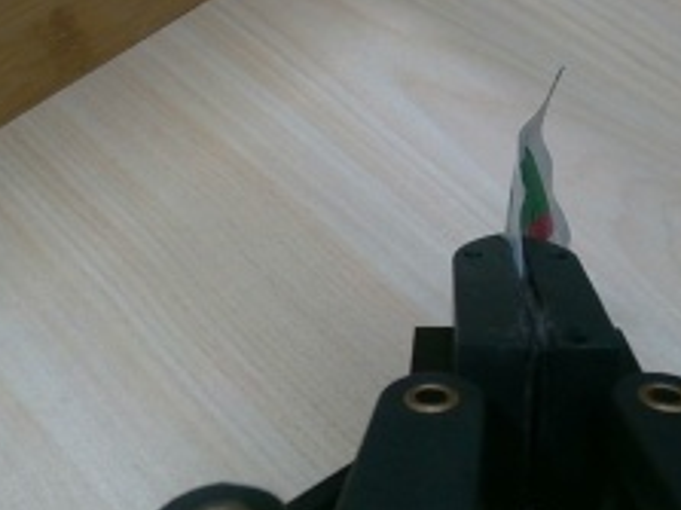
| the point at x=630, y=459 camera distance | 6 cm |
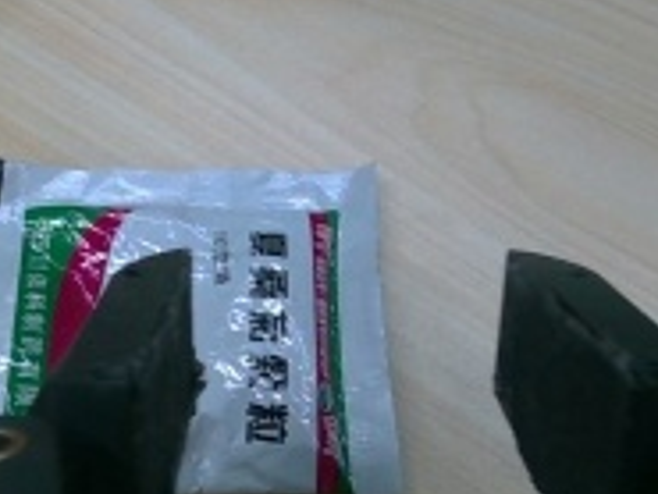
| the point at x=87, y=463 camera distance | 7 cm |
